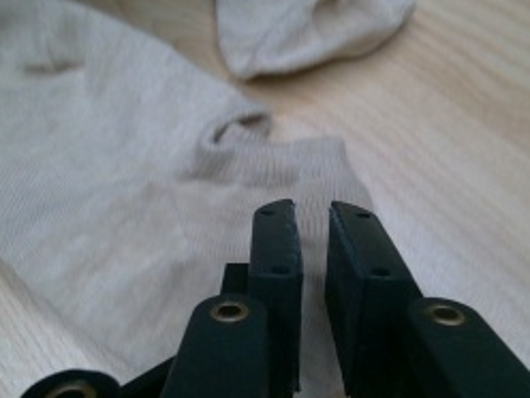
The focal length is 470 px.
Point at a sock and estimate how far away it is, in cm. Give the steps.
Location: (105, 161)
Endpoints: (64, 317), (200, 72)
Size in the image = √((200 − 64)² + (317 − 72)²) = 280 px
True size ≈ 7.9 cm
Distance = focal length × true size / size in the image = 470 × 7.9 / 280 = 13.3 cm
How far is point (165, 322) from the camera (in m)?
0.10
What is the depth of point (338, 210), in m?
0.09
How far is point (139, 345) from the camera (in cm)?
9.6
